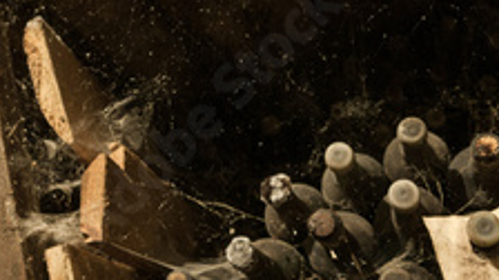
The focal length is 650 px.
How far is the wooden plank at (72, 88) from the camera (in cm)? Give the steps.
Edges: (23, 30), (107, 152)
Physical span: about 27.6 cm
Apparent span = sqrt((107 - 23)^2 + (152 - 30)^2) = 148 px
Depth = focal length * physical span / apparent span = 650 * 27.6 / 148 = 121.2 cm
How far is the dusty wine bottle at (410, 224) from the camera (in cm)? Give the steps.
Edges: (412, 180), (412, 256)
Physical span: about 13.0 cm
Apparent span = 256 - 180 = 76 px
Depth = focal length * physical span / apparent span = 650 * 13.0 / 76 = 111.2 cm
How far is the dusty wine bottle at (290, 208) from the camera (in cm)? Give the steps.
Edges: (287, 175), (288, 242)
Physical span: about 12.8 cm
Apparent span = sqrt((288 - 287)^2 + (242 - 175)^2) = 67 px
Depth = focal length * physical span / apparent span = 650 * 12.8 / 67 = 124.2 cm
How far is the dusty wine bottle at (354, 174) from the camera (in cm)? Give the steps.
Edges: (323, 157), (388, 183)
Physical span: about 13.7 cm
Apparent span = sqrt((388 - 323)^2 + (183 - 157)^2) = 70 px
Depth = focal length * physical span / apparent span = 650 * 13.7 / 70 = 127.2 cm
